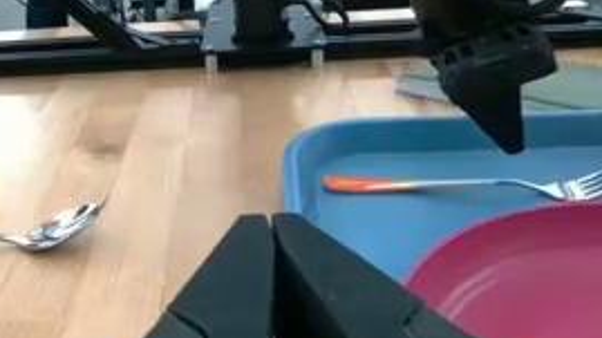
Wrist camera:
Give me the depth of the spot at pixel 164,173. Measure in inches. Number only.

20.4

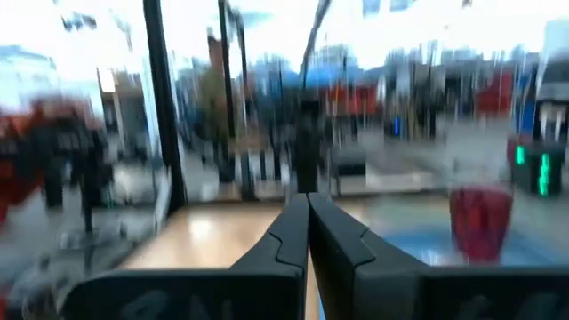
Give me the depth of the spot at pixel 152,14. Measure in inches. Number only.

27.7

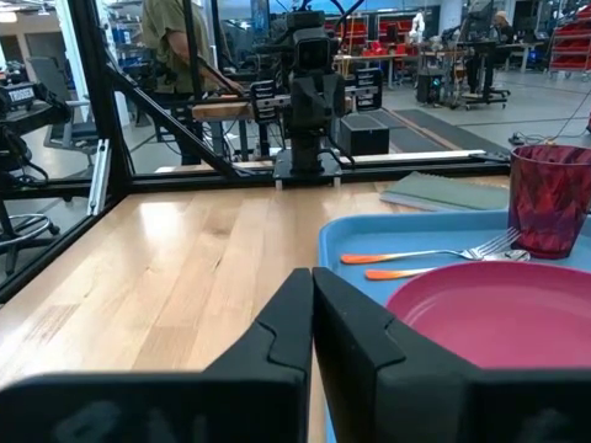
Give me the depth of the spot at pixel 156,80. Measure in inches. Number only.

79.0

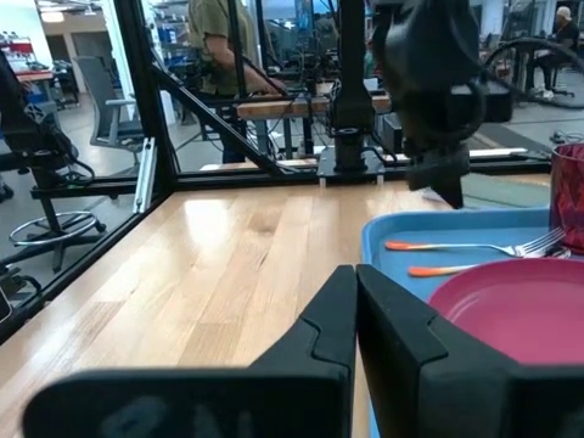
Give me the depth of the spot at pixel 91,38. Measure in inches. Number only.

167.9

